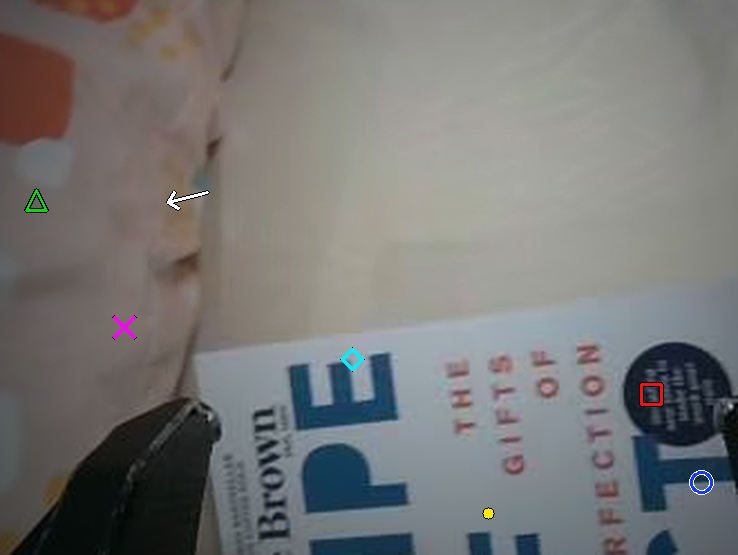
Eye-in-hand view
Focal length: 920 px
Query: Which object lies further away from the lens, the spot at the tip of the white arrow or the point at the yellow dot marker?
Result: It would be the spot at the tip of the white arrow.
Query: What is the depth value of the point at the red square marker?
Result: Looks like 301 mm.
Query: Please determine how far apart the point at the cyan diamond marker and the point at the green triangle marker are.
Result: The distance is about 145 mm.
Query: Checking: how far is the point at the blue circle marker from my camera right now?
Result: Roughly 296 mm.
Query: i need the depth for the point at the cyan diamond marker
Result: It's roughly 340 mm from the lens.
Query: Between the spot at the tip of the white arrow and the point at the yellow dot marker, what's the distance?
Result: Around 204 mm.
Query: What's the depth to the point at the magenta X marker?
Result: The depth is 366 mm.
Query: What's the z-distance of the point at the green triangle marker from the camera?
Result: About 373 mm.
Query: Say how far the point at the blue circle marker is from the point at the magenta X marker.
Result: I'd say 226 mm.
